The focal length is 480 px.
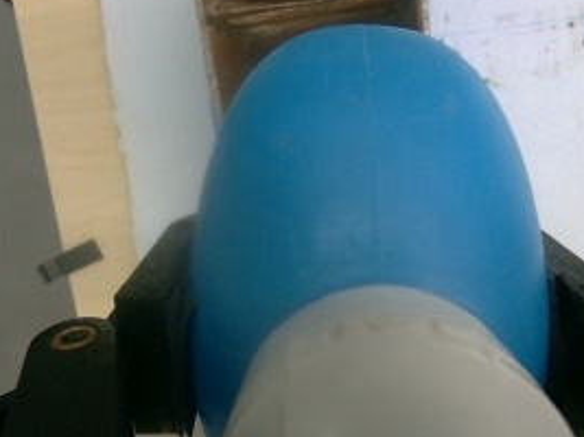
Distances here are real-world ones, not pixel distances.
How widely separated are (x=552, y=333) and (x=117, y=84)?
1.340 feet

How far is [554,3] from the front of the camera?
0.355 m

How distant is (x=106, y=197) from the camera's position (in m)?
0.441

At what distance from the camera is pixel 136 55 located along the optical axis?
1.329 ft

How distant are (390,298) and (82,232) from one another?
0.440 m

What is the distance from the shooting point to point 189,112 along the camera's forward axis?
0.408 m

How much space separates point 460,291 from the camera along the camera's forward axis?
0.072 meters

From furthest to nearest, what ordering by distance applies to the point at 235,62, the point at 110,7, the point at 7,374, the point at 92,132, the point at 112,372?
the point at 7,374 → the point at 92,132 → the point at 110,7 → the point at 235,62 → the point at 112,372

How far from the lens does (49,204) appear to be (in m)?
1.144

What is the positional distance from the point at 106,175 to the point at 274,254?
40.2 cm

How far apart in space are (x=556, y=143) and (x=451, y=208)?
1.177ft

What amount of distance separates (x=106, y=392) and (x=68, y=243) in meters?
0.439

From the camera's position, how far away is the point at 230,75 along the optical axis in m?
0.252

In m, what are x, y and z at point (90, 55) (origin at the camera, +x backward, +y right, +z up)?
(-0.418, -0.177, 0.144)

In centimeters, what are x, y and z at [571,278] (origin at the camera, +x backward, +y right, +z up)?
(-8.2, 4.9, -1.1)

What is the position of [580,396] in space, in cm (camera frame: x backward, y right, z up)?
(-7.9, 4.9, -3.0)

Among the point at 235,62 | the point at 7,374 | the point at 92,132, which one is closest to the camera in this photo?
the point at 235,62

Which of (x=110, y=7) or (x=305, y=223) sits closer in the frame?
(x=305, y=223)

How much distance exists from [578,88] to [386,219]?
0.375m

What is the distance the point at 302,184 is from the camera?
0.074 m

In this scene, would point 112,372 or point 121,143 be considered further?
point 121,143

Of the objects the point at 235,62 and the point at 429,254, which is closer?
the point at 429,254

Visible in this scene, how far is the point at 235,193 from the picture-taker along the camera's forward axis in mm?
80
